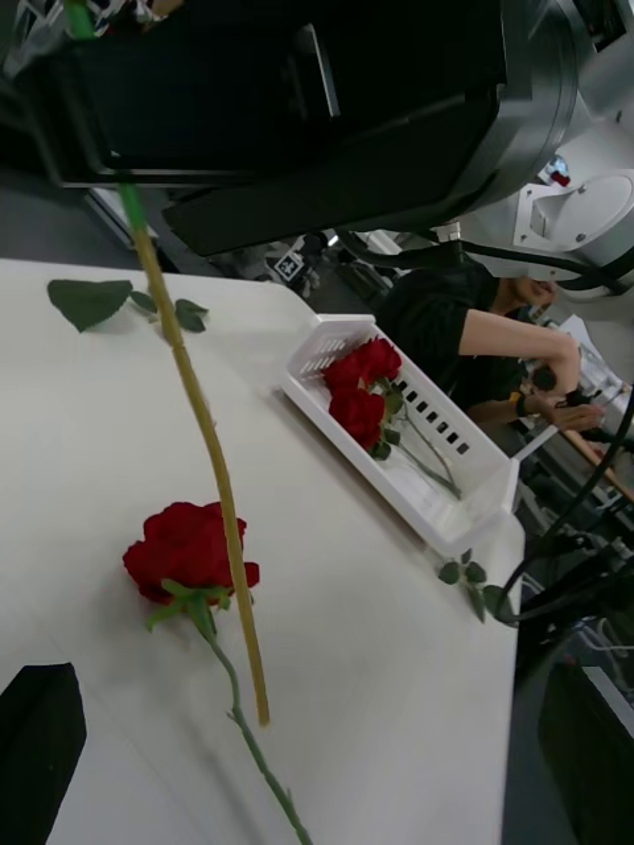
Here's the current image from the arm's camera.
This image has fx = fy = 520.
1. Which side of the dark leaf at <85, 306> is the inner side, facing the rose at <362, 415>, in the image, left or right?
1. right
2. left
1.
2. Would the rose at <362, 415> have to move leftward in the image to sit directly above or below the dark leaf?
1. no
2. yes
2.
